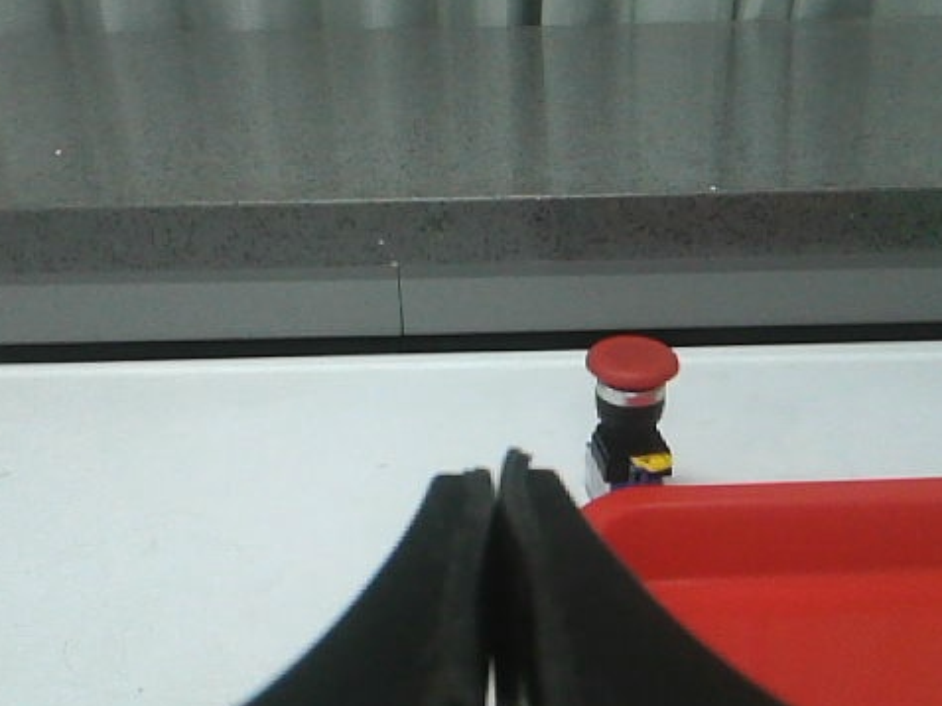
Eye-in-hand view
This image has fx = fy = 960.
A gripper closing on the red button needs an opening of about 3.7cm.
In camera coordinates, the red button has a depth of 39.1cm.
